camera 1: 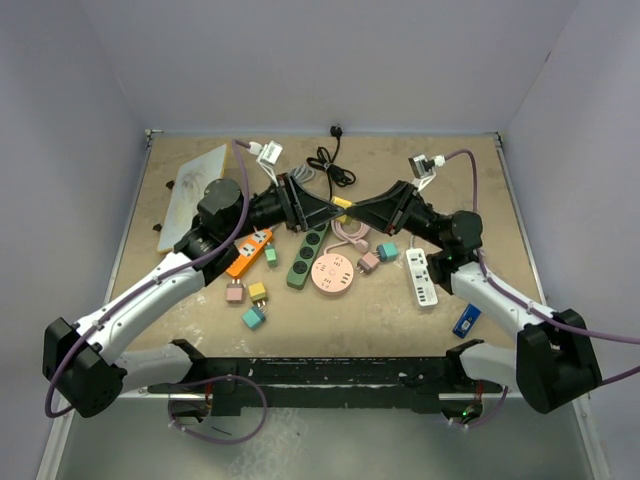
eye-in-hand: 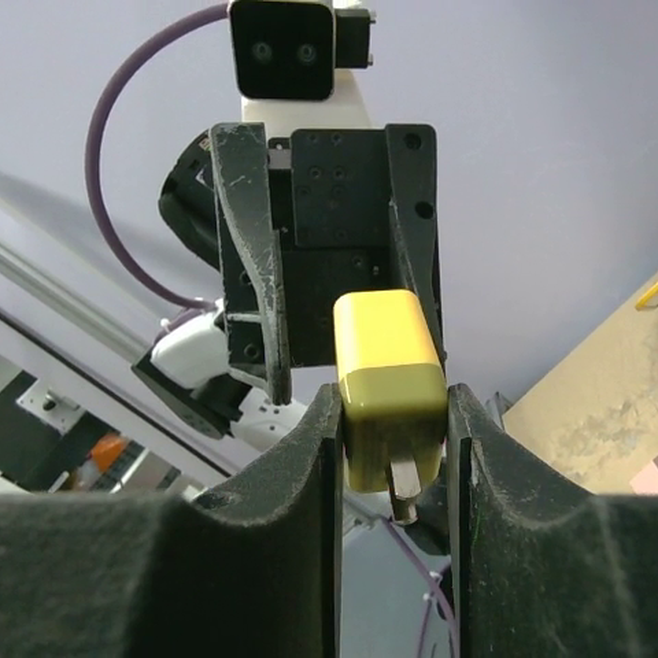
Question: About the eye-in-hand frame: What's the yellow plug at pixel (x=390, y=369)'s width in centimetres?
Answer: 2.5

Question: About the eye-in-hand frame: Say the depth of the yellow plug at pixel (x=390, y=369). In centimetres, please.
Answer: 13.5

